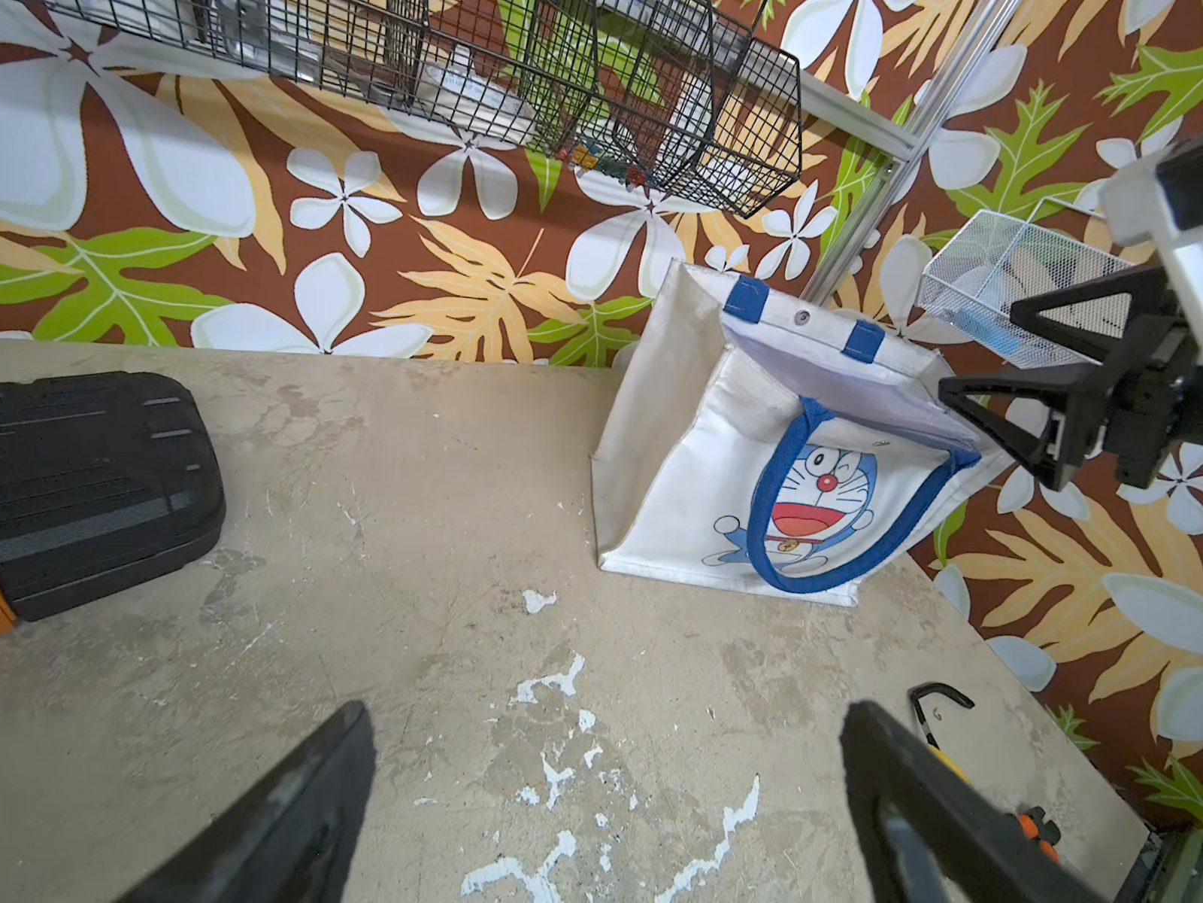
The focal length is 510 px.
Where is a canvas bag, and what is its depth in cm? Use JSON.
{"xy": [781, 430], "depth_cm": 37.8}
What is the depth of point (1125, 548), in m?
0.562
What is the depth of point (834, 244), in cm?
81.5
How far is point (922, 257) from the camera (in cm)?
73.5
